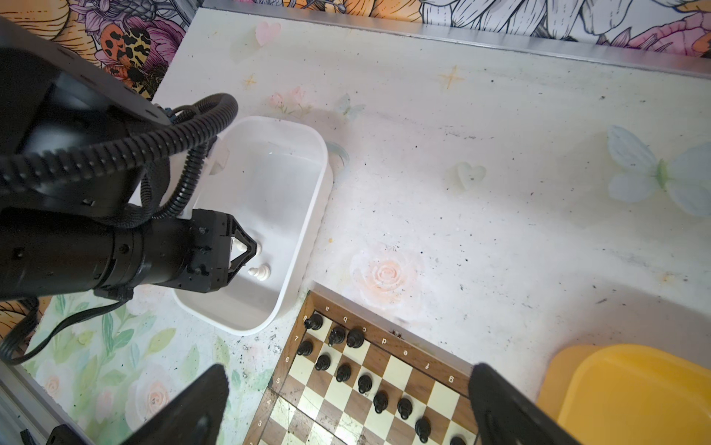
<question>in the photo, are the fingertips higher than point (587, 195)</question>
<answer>No.</answer>
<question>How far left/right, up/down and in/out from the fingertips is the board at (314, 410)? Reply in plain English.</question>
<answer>37 millimetres to the left, 212 millimetres down and 111 millimetres forward in the hand's frame.</answer>
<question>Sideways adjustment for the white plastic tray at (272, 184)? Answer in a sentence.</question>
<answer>It's 111 millimetres to the left.</answer>
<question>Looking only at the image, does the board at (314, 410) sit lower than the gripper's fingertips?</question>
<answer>Yes.</answer>
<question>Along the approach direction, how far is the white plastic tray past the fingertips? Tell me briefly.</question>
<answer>307 millimetres from the fingertips.</answer>
